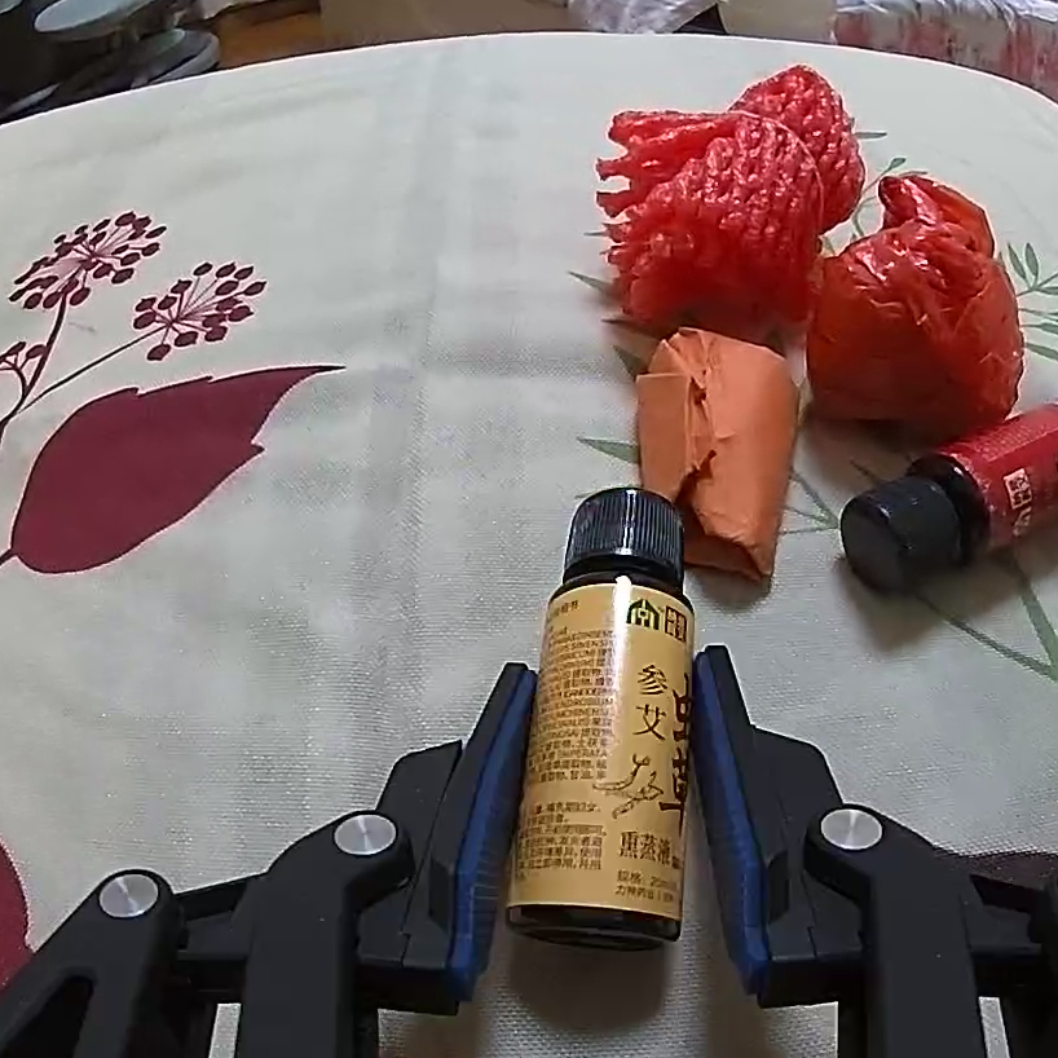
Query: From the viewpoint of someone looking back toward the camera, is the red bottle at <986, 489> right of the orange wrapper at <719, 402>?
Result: no
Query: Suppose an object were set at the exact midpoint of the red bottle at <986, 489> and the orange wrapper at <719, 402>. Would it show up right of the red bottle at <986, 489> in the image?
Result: no
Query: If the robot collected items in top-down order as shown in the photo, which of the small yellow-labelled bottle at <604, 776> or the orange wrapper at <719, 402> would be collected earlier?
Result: the orange wrapper
